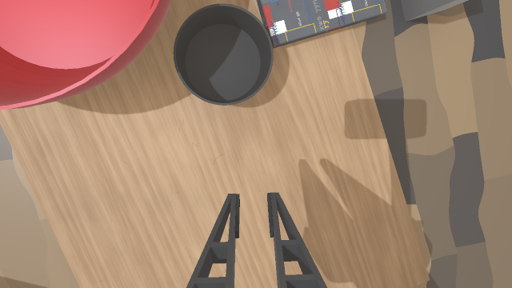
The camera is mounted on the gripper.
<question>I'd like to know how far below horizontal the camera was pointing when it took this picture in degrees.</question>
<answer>81°</answer>
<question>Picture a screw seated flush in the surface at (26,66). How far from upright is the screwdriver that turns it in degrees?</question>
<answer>61°</answer>
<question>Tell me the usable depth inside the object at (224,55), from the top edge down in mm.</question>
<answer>46 millimeters</answer>
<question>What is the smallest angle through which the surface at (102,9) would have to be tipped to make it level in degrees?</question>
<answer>0°</answer>
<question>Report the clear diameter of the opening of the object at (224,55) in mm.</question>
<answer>65 millimeters</answer>
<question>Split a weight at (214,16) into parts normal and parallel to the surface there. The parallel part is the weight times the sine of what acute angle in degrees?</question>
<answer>88°</answer>
